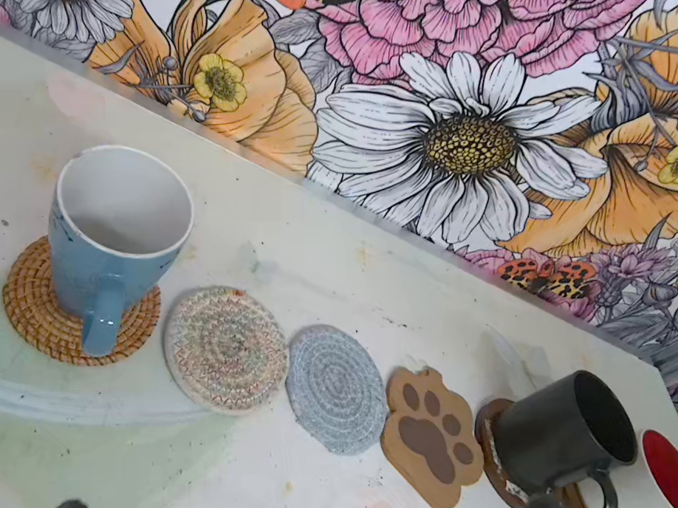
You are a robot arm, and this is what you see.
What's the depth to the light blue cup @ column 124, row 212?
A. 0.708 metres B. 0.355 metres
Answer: B.
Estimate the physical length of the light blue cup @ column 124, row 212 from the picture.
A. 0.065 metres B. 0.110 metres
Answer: B.
